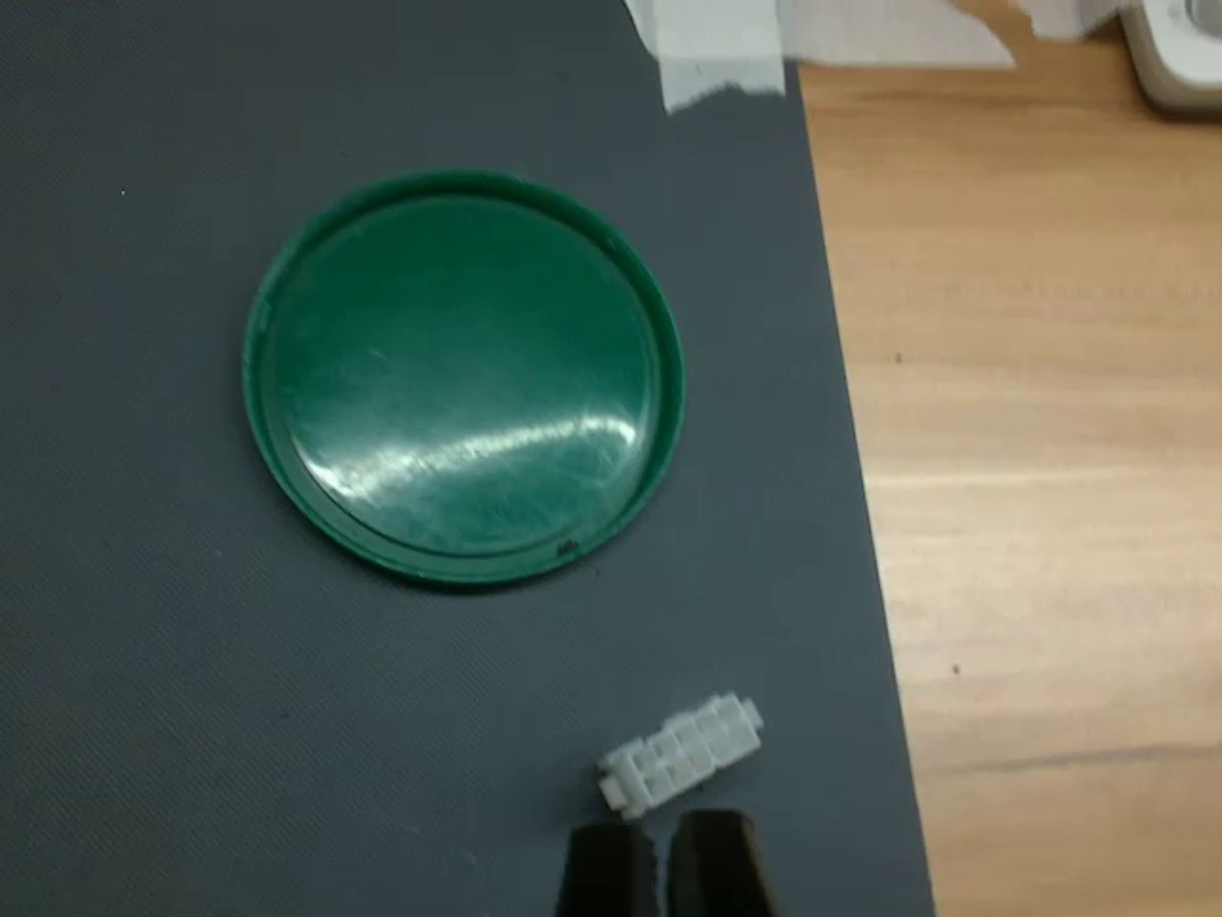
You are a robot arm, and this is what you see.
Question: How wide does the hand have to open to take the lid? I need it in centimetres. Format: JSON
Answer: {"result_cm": 9}

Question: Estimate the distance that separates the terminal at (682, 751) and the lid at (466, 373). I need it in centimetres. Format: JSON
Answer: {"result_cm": 9}

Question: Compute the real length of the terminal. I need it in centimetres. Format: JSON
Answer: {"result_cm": 3}

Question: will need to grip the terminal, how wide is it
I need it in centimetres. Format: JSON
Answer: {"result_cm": 1}

